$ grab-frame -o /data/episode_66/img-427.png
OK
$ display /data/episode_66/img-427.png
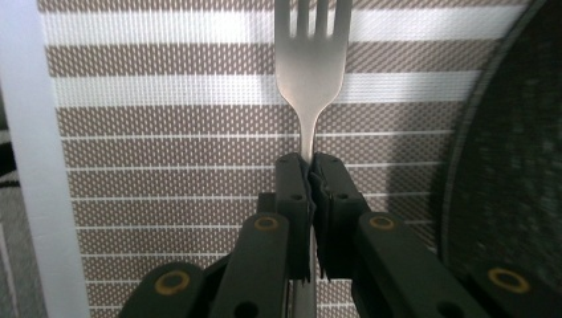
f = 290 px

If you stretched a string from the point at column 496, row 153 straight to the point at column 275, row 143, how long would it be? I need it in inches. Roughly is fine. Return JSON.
{"answer_in": 3}

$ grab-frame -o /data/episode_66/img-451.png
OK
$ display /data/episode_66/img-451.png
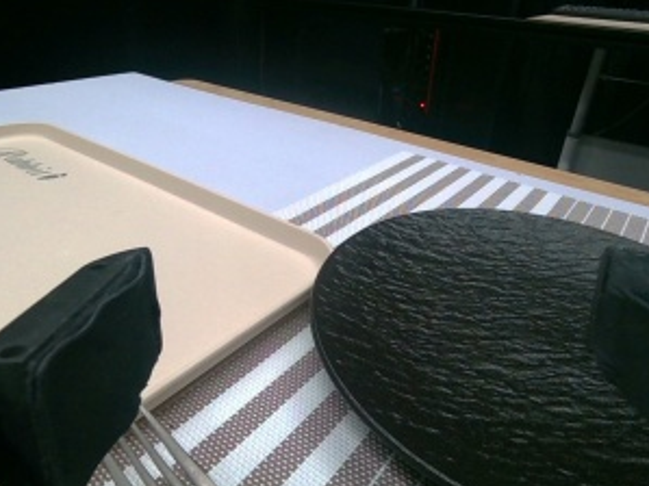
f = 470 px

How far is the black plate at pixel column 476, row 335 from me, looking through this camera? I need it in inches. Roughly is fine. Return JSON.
{"answer_in": 8}

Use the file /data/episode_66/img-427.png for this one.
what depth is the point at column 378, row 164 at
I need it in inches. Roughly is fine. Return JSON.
{"answer_in": 5}

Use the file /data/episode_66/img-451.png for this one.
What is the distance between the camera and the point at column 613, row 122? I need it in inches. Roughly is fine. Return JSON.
{"answer_in": 59}

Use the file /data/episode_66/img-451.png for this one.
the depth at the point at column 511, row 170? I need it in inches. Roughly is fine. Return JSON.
{"answer_in": 18}

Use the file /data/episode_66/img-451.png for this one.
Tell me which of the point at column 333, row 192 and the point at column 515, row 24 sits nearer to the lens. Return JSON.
{"answer": "point at column 333, row 192"}

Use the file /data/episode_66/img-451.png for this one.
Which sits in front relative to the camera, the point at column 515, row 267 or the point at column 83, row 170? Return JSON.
{"answer": "point at column 515, row 267"}

